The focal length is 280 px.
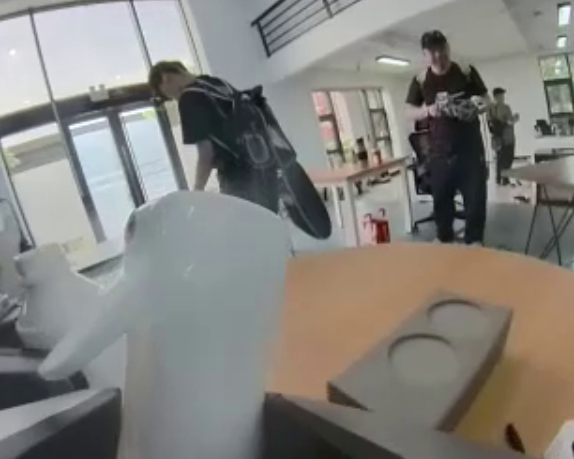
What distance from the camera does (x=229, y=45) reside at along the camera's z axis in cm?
618.9

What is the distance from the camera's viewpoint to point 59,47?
12.828ft

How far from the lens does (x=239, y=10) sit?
20.641 ft

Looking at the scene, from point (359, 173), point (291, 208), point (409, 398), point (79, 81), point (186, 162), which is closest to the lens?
point (409, 398)

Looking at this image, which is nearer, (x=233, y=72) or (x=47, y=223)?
(x=47, y=223)

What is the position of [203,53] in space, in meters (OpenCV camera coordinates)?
(-1.667, -4.075, 5.763)

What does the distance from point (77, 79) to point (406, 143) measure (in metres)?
10.371

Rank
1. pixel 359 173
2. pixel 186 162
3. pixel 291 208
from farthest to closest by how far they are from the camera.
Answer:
pixel 186 162 → pixel 359 173 → pixel 291 208

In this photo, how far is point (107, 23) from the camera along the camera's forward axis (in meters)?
4.547

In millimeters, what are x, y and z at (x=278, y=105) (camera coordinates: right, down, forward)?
(-108, -3192, 7201)

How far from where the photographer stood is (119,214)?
5115 mm

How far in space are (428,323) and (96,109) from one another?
6.287 metres

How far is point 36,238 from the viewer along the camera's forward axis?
392.2cm

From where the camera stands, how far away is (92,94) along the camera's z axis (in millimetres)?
4518

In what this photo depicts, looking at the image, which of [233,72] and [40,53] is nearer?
[40,53]

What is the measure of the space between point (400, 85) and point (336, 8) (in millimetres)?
5769

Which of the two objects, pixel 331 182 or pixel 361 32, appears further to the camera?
pixel 361 32

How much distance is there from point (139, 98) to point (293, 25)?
386.5 centimetres

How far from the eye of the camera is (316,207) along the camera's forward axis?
2029mm

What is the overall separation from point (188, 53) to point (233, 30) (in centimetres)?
129.3

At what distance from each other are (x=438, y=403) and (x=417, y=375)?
0.055 meters

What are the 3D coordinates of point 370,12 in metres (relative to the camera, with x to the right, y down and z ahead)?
(1.741, -3.898, 4.695)

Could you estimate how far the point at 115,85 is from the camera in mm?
4828
